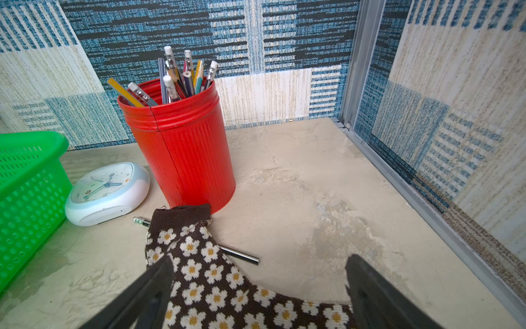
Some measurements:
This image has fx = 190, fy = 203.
Question: How much lateral travel brings the tool tip in line with the loose pencil near <242, 256>?
A. left by 0.02 m
B. right by 0.02 m
Answer: A

Question: In the hand cam, gripper up or down to aim squarely at the brown daisy sock near <216, 284>?
A. up
B. down
Answer: B

Question: How far does the TCP still need to travel forward to reach the level of the loose pencil near <242, 256>?
A. 0.14 m
B. 0.05 m
C. 0.09 m
Answer: C

Question: how far in front of the tool tip is the brown daisy sock near <216, 284>, along the approach
A. 0.03 m
B. 0.06 m
Answer: B

Question: For alignment with the brown daisy sock near <216, 284>, what lateral step should the arm take?
A. right by 0.05 m
B. left by 0.05 m
Answer: B

